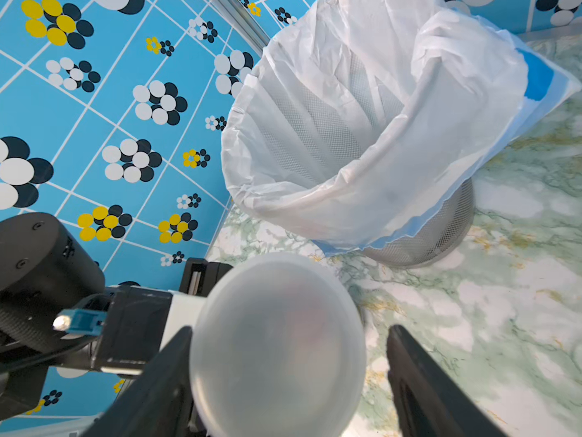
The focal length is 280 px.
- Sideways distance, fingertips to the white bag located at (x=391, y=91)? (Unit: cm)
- 12.9cm right
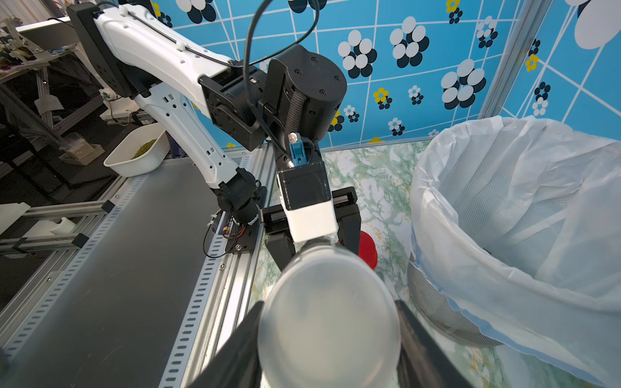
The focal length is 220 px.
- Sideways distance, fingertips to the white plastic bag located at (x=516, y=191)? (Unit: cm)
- 29.0cm right
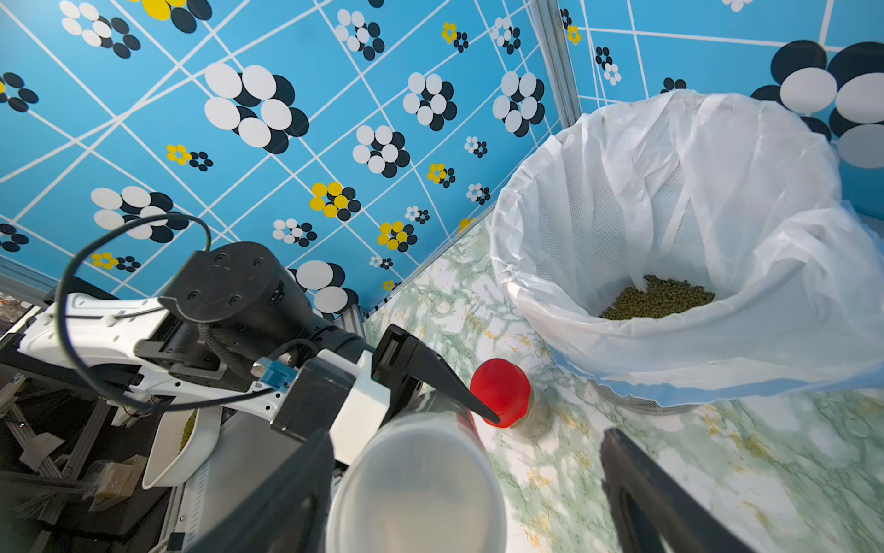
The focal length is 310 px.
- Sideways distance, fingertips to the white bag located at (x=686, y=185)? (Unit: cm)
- 23.1cm right
